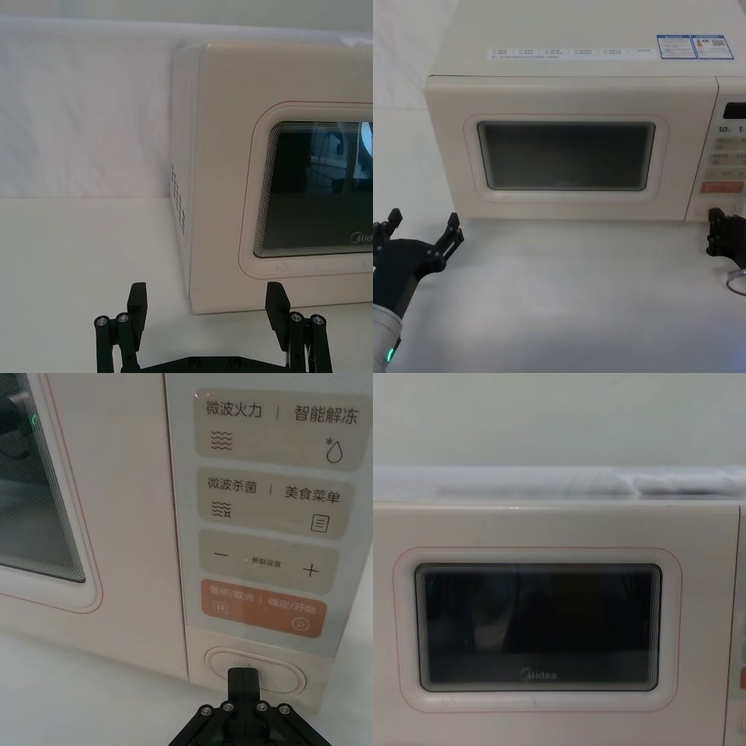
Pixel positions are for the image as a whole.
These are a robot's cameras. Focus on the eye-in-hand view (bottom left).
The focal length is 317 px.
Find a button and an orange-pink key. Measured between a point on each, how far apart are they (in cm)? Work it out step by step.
Button: pixel (277, 677), depth ≈ 17.1 cm
Orange-pink key: pixel (262, 608), depth ≈ 14.8 cm
Difference in the image plane ≈ 4.2 cm
Depth difference = 17.1 − 14.8 = 2.3 cm
Total distance = √(difference in the image plane² + depth difference²) = √(4.2² + 2.3²) = 4.8 cm
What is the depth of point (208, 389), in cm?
10.4
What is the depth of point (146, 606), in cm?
17.4
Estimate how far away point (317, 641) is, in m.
0.150
